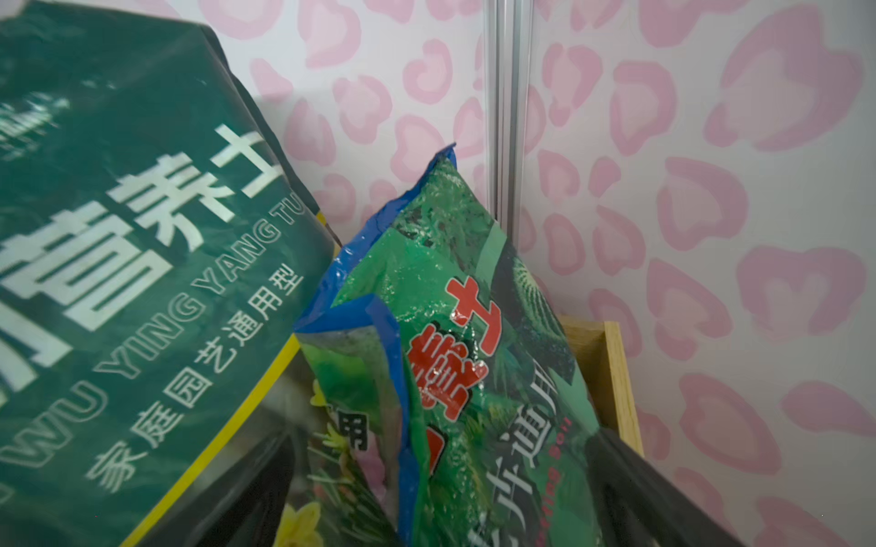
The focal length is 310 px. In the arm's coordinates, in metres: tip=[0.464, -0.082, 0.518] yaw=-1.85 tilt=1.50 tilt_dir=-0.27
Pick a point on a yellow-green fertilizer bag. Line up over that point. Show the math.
Yellow-green fertilizer bag: at (500, 418)
Going straight down, the gripper lands at: (448, 513)
Gap right in the image ≈ 0.024 m
Gap up in the image ≈ 0.029 m
Image right, in the arm's axes = (cos(yaw), sin(yaw)) = (cos(-1.85), sin(-1.85)) = (-0.276, -0.961)
Image up, in the arm's axes = (-sin(yaw), cos(yaw)) = (0.961, -0.276)
Move = gap right × image right + gap up × image up = 0.024 × (-0.276, -0.961) + 0.029 × (0.961, -0.276) = (0.021, -0.031) m
New position = tip + move = (0.464, -0.082) + (0.021, -0.031) = (0.485, -0.113) m
Distance to move = √(0.021² + (-0.031)²) = 0.037 m
Already lined up (within 0.02 m)? 0.037 ≥ 0.02, so no
